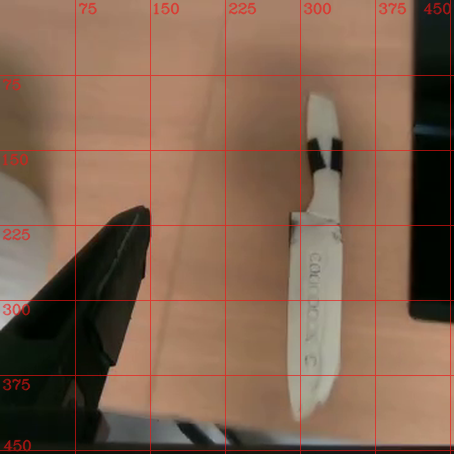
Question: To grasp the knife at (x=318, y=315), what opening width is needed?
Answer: 0.044 m.

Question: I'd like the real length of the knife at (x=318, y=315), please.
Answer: 0.279 m.

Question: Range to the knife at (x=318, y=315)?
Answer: 0.326 m.

